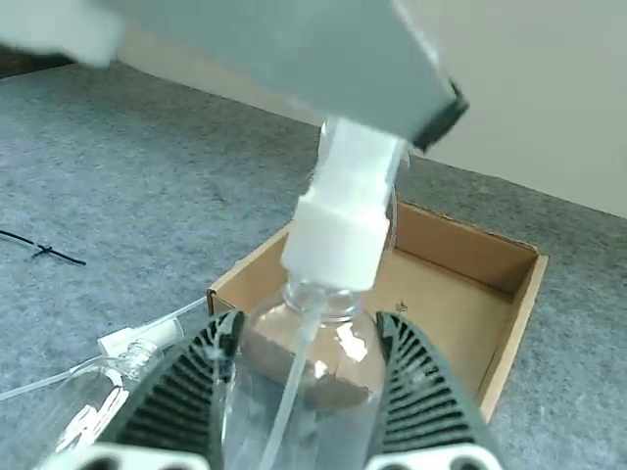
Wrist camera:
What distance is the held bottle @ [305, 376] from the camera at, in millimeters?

100

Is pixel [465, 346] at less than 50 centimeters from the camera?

Yes.

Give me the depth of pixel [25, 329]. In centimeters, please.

26.3

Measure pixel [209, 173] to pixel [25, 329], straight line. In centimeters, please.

20.9

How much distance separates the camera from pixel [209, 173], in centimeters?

42.4

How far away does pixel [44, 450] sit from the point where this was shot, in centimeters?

20.8

